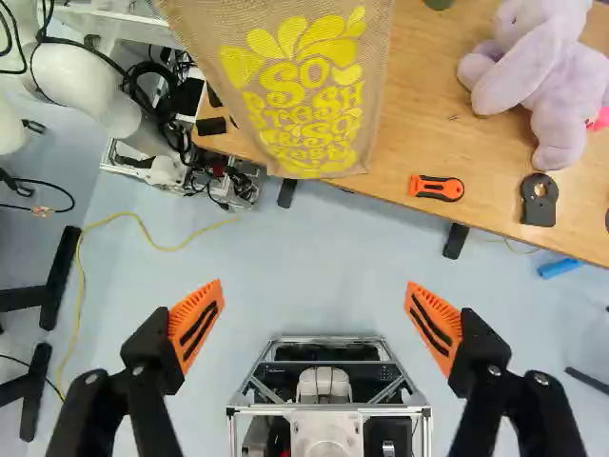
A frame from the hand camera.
<question>depth of the bag located at x=314, y=105
Round it.</question>
<answer>about 29 cm</answer>
<question>depth of the point at x=379, y=300
Round it.</question>
<answer>about 115 cm</answer>
<question>depth of the point at x=213, y=111
Round it.</question>
<answer>about 51 cm</answer>
<question>depth of the point at x=242, y=188
Round it.</question>
<answer>about 106 cm</answer>
<question>depth of the point at x=469, y=129
Round it.</question>
<answer>about 48 cm</answer>
